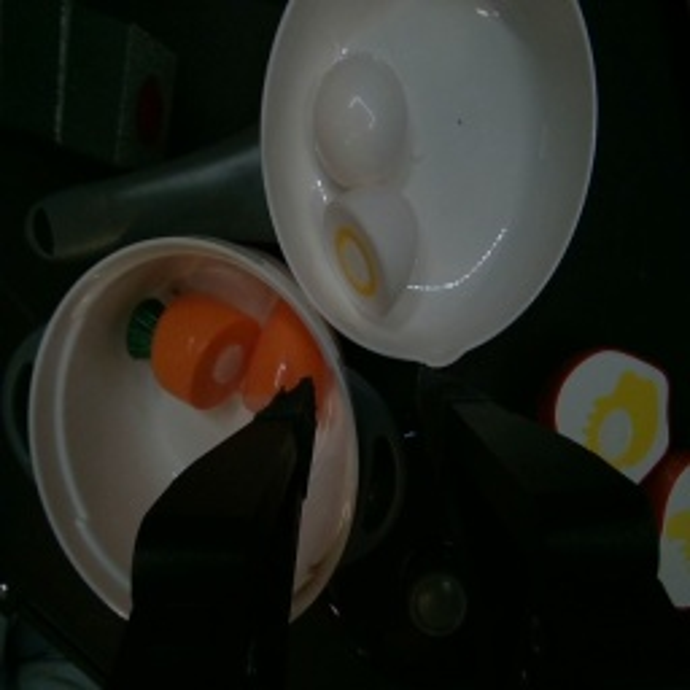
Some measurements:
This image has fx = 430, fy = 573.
- Tell me the distance between the camera and pixel (324, 187). Report lengths in inches.
- 6.8 inches
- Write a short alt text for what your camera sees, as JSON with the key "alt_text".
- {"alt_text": "Dark gripper jaws above two white-lined toy cooking vessels, one holding orange carrot pieces and the other holding white egg pieces."}
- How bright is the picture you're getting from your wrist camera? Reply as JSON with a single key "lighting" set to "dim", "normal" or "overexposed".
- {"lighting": "dim"}
- How far does pixel (553, 343) sit from the white pan at pixel (432, 163)? Report lengths in inches.
- 3.2 inches
- Say the depth of the white pan at pixel (432, 163). Report lengths in inches.
- 6.9 inches
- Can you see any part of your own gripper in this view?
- Yes, both dark jaws.
